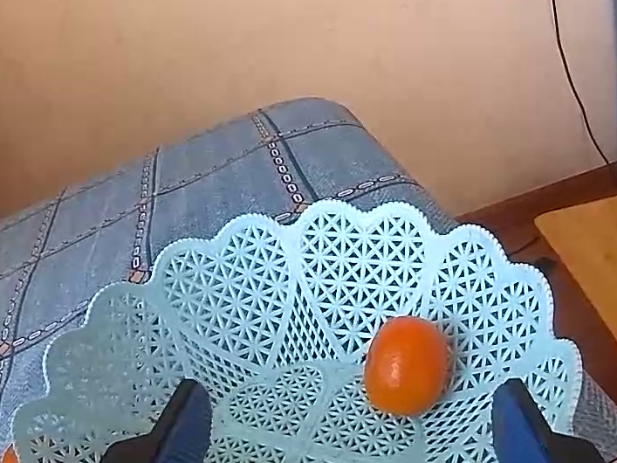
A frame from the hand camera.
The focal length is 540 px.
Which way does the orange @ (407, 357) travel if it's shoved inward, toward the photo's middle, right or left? Left
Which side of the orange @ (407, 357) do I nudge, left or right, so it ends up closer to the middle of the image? Right
